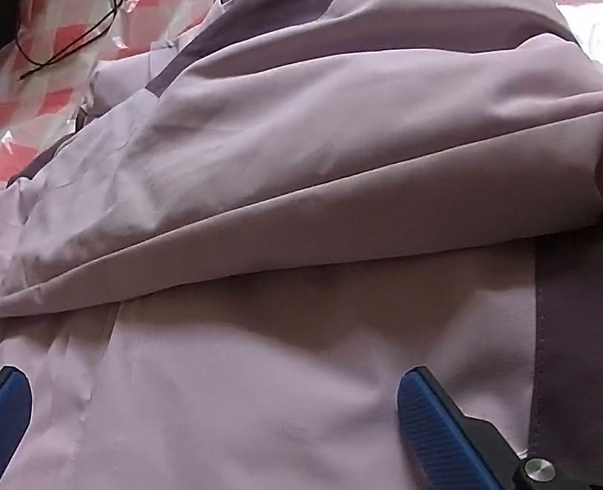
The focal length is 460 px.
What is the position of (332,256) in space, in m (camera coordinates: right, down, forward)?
(0.010, 0.003, 0.141)

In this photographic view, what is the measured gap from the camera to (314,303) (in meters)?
0.15

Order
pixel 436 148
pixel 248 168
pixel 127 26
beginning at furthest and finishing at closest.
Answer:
pixel 127 26 > pixel 248 168 > pixel 436 148

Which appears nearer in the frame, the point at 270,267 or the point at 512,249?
the point at 512,249

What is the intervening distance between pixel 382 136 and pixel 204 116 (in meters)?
0.09

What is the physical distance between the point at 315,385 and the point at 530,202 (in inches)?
3.24

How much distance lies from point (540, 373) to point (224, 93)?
152mm

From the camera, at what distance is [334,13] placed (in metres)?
0.17

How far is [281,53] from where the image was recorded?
17.8 cm

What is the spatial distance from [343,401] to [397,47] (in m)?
0.12

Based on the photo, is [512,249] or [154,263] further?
[154,263]

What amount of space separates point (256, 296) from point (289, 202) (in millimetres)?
48

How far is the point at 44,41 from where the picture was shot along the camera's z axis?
592 millimetres

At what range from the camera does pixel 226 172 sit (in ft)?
0.50

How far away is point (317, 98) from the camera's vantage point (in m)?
0.14

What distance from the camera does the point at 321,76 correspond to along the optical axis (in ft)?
0.50

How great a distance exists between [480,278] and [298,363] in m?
0.06

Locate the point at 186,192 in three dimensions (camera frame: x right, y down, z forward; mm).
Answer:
(-42, -19, 162)

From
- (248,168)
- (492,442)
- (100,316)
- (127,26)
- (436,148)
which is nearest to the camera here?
(492,442)

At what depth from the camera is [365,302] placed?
14.3cm

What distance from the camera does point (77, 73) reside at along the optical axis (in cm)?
57.5

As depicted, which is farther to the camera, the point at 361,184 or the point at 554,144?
the point at 361,184

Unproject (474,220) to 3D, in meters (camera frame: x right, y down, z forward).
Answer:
(0.048, -0.007, 0.120)
